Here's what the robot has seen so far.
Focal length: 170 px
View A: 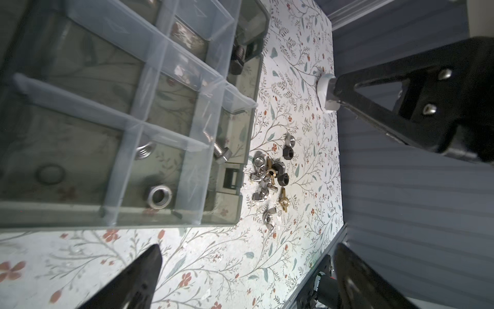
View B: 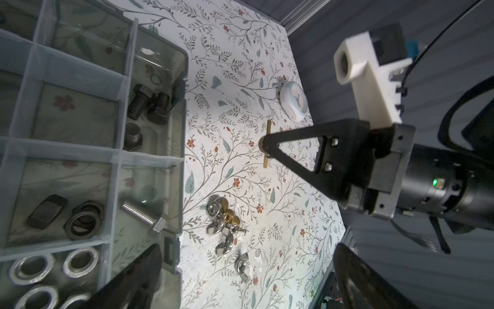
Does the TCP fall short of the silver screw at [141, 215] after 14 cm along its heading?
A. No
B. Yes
A
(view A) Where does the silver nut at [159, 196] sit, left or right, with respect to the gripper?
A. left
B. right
A
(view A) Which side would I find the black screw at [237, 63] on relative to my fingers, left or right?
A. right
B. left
B
